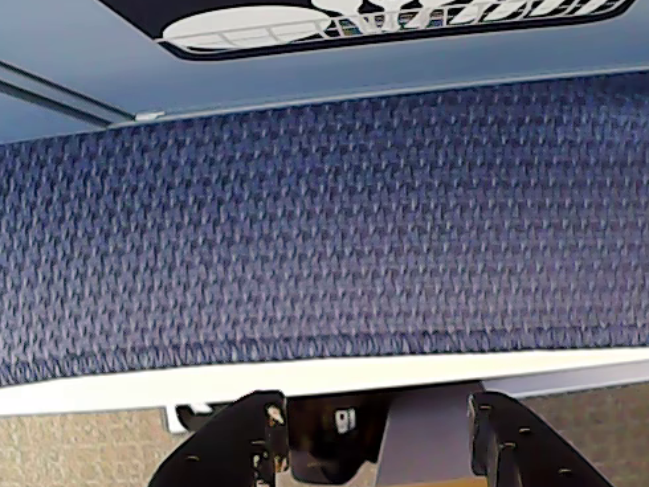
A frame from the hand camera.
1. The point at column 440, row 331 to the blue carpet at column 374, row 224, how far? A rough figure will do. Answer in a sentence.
distance from the point at column 440, row 331 to the blue carpet at column 374, row 224 is roughly 4 centimetres
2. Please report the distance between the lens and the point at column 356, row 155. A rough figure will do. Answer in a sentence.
The distance from the camera to the point at column 356, row 155 is 29 centimetres.
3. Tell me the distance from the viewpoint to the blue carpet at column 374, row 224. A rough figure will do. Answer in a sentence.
Seen from the camera, the blue carpet at column 374, row 224 lies at a depth of 29 centimetres.
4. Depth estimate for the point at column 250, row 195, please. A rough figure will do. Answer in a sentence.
In camera coordinates, the point at column 250, row 195 has a depth of 29 centimetres.
